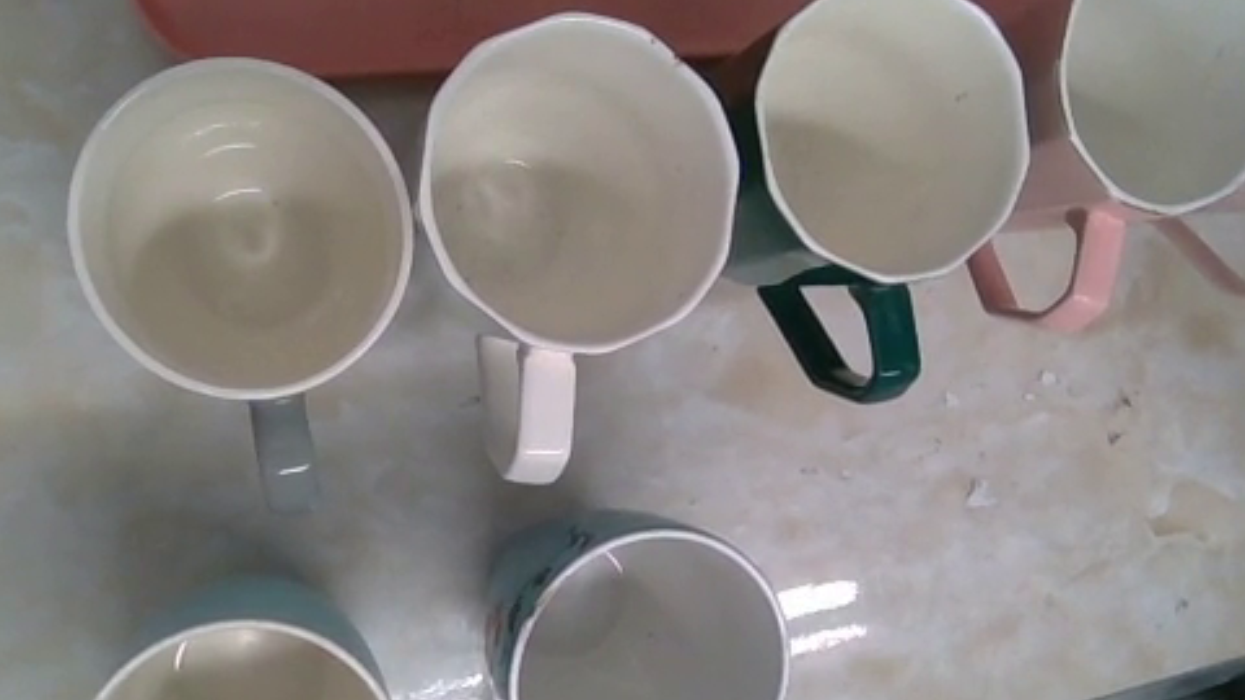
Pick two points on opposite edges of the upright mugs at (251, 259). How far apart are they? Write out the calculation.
True span ~ 7.9 cm
Edges: (143, 365), (380, 136)
Apparent span = sqrt((380 - 143)**2 + (365 - 136)**2) = 330 px
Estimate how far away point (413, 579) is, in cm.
36.6
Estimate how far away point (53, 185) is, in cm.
32.6
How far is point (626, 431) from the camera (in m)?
0.382
